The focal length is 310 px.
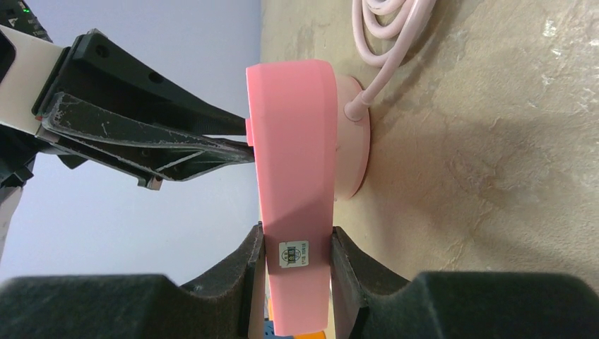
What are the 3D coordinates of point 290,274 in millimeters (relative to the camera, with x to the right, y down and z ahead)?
(-7, 45, 137)

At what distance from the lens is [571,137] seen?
3.64 inches

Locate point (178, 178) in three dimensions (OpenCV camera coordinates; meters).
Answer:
(-0.103, 0.004, 0.247)

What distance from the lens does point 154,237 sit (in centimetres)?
71.0

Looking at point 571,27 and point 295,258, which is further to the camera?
point 295,258

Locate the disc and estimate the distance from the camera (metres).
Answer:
(351, 142), 0.209 metres

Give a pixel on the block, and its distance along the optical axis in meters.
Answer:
(293, 176), 0.112 meters

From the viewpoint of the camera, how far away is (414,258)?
0.167m

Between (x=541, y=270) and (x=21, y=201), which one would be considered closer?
(x=541, y=270)

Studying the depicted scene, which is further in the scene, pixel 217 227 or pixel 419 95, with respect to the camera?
pixel 217 227

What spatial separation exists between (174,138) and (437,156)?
0.517 feet

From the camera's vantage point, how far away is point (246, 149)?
0.209 meters

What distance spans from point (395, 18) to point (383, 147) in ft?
0.242

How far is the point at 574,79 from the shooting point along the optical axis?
9.1 cm

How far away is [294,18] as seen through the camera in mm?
404

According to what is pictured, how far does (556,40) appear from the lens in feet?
0.314

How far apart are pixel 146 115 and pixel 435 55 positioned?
0.192 m

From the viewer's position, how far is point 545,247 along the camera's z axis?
10.0 cm

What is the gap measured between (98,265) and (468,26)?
0.820m
